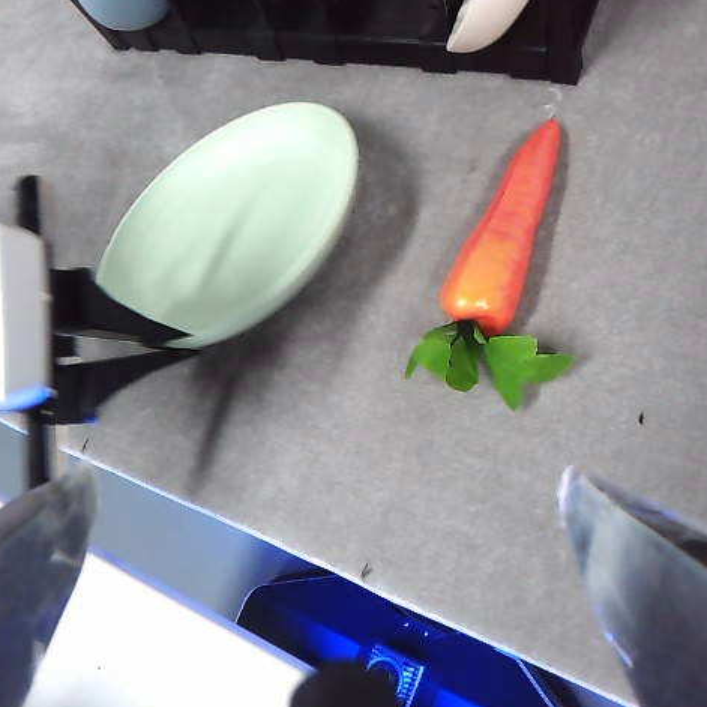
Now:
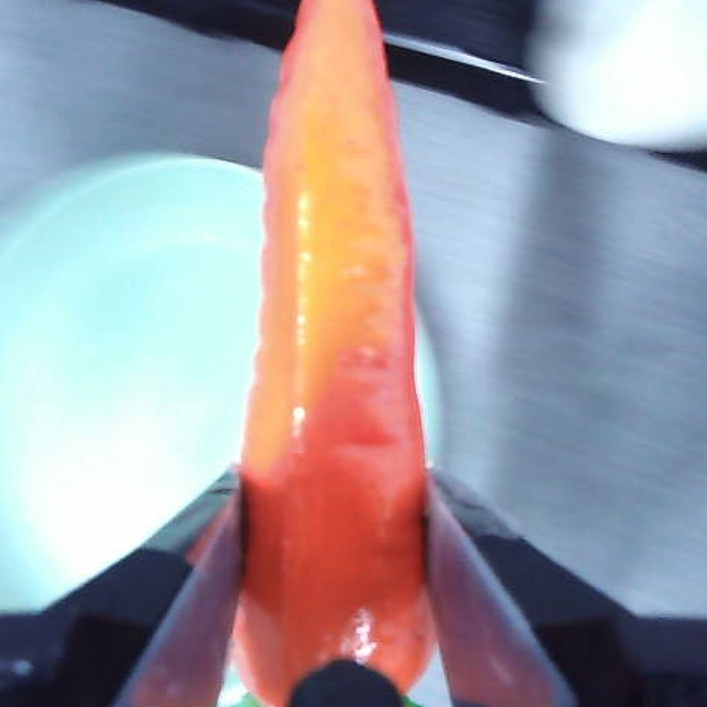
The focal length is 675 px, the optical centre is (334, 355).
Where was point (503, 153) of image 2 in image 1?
[431, 92]
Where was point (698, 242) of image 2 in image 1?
[537, 118]
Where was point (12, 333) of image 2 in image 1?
[160, 233]
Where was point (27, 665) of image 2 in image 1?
on the gripper
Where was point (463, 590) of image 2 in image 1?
on the gripper
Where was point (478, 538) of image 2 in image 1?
on the gripper
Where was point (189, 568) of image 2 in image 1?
on the gripper
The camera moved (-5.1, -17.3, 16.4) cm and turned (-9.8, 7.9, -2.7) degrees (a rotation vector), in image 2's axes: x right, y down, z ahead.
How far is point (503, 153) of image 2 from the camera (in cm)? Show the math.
In image 1: (431, 92)
Lens distortion: small
Corrected for the turn = (431, 92) rotated by (9.8, -7.9, 2.7) degrees = (357, -45)
Shift in y = -45 - 153 = -198 px
Pixels from centre = -45 - 355 = -400 px
Depth = (focal length × move down - pixels from centre × move ahead) / shift = (675 × (-17.3) - (-400) × 16.4) / (-198) = (-11677.5 - (-6560)) / (-198) = -5117.5 / (-198) = 25.8 cm
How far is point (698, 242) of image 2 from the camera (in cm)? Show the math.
In image 1: (537, 118)
Lens distortion: small
Corrected for the turn = (537, 118) rotated by (9.8, -7.9, 2.7) degrees = (464, -2)
Shift in y = -2 - 242 = -244 px
Pixels from centre = -2 - 355 = -357 px
Depth = (focal length × move down - pixels from centre × move ahead) / shift = (675 × (-17.3) - (-357) × 16.4) / (-244) = (-11677.5 - (-5854.8)) / (-244) = -5822.7 / (-244) = 23.9 cm
